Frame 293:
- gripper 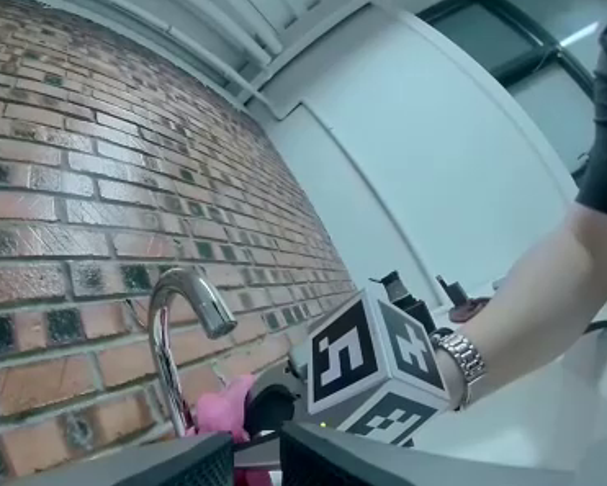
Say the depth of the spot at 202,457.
2.3 inches.

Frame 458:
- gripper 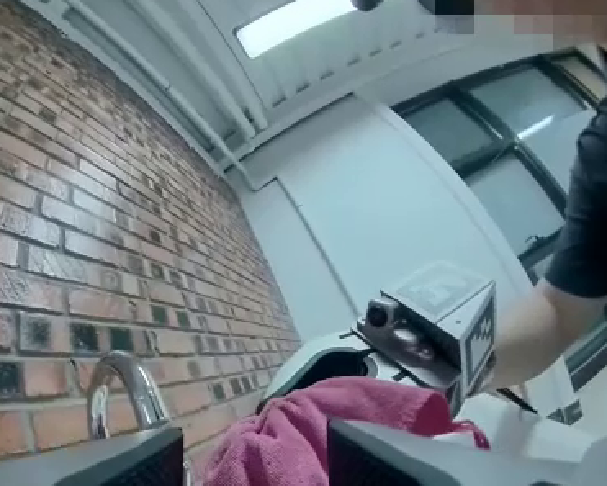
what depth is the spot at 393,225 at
63.9 inches.

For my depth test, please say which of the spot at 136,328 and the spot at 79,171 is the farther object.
The spot at 79,171.

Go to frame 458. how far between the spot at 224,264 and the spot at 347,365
33.1 inches.

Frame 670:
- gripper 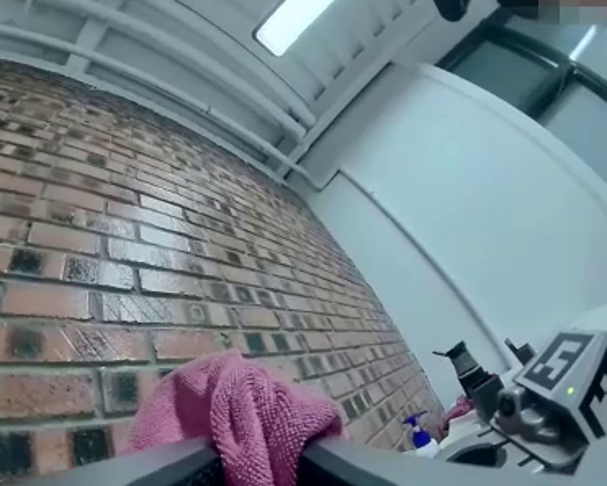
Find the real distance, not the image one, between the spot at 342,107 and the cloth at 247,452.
87.5 inches.

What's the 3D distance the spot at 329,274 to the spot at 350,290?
6.4 inches.

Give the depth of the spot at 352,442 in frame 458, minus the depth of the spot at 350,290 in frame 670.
-43.3 inches.

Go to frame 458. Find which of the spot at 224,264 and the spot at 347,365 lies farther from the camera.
The spot at 224,264.

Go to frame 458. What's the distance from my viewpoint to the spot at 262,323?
39.0 inches.

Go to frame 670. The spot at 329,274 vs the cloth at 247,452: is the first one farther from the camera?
Yep.

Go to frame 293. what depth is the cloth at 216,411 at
7.2 inches.

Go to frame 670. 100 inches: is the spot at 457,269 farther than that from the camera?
Nope.

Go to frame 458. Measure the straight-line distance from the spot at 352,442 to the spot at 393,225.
65.7 inches.

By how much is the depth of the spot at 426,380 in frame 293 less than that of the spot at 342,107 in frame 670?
71.9 inches.

